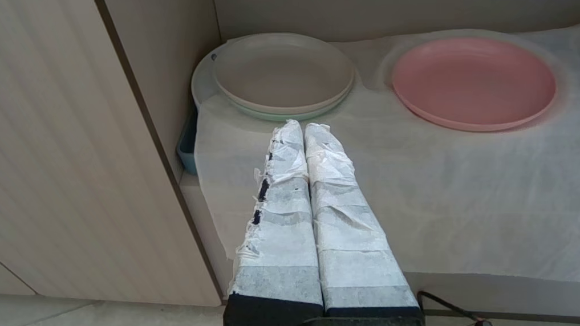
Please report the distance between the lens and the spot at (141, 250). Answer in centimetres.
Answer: 56.9 centimetres.
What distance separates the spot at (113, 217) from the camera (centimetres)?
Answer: 50.2 centimetres.
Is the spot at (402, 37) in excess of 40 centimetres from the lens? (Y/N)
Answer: Y.
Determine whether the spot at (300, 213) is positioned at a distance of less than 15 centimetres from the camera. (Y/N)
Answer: Y.
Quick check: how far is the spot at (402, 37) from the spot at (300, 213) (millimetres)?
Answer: 571 millimetres.
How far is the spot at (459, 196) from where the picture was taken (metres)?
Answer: 0.450 metres.
